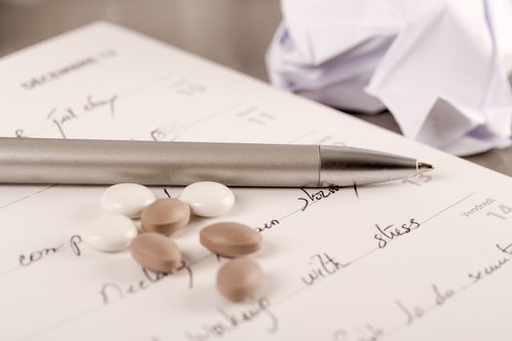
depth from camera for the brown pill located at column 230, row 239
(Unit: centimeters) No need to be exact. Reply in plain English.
Its depth is about 21 cm.
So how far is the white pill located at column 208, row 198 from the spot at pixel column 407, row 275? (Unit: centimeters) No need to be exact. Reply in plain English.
Just about 4 cm.
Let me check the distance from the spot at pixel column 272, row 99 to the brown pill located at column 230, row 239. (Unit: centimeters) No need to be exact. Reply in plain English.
Close to 6 cm.
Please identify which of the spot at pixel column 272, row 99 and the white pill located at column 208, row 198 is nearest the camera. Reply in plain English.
Going with the white pill located at column 208, row 198.
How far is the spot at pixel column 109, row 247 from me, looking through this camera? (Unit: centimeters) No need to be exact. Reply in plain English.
The spot at pixel column 109, row 247 sits about 21 cm away.
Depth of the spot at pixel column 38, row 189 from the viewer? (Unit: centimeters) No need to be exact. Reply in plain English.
Close to 22 cm.
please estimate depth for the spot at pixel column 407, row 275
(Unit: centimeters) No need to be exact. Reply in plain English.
Around 20 cm.
